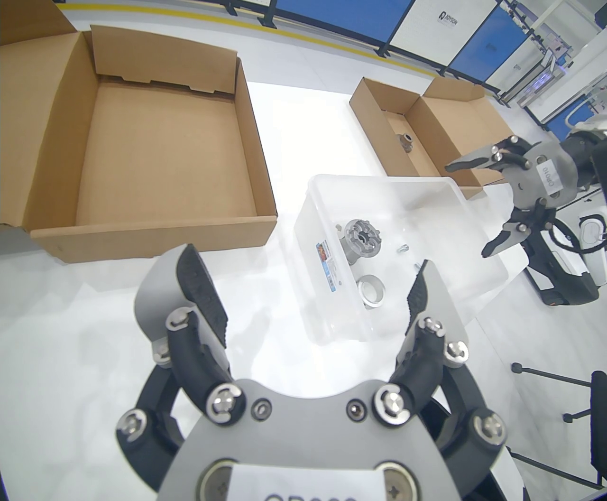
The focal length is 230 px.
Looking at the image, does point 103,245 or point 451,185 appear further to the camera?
point 451,185

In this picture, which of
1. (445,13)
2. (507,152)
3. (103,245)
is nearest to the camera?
(103,245)

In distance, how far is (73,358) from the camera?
7.90 inches

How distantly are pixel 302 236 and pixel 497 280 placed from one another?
301 mm

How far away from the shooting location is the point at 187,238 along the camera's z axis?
0.240 metres

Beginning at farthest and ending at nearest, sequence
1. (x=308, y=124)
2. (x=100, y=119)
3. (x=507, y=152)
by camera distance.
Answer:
1. (x=308, y=124)
2. (x=100, y=119)
3. (x=507, y=152)

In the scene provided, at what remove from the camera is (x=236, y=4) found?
58.47 inches

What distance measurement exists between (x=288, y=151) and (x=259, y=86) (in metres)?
0.169

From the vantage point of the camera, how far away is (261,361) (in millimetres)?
256

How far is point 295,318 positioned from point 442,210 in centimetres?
32.0

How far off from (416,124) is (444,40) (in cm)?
253.8

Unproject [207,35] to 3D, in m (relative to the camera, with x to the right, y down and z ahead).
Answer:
(-0.519, -1.259, 1.237)

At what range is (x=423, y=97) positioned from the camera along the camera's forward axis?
55.2 centimetres

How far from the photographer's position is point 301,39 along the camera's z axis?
1.585 m

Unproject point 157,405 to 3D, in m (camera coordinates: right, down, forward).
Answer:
(-0.046, 0.051, 0.072)

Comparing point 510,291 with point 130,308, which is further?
point 510,291

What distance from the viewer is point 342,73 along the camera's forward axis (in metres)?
1.560

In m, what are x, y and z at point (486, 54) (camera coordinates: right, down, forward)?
(2.127, -2.218, 2.275)

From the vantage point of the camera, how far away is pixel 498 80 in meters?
2.721

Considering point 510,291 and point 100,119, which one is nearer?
point 100,119

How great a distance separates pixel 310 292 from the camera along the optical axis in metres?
0.310

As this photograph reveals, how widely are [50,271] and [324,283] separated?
0.980 feet

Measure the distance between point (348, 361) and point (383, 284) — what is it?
0.126 metres
